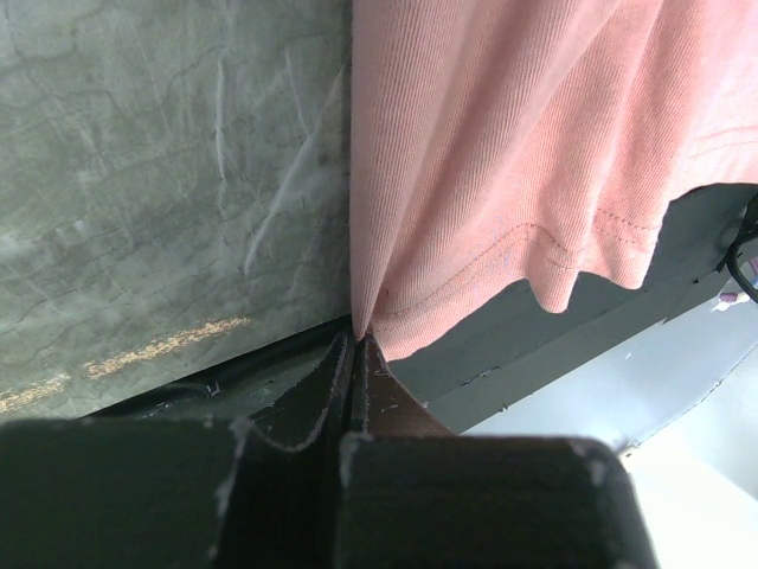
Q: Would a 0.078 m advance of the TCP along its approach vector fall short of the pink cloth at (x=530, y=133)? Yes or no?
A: No
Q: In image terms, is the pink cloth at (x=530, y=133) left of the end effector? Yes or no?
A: No
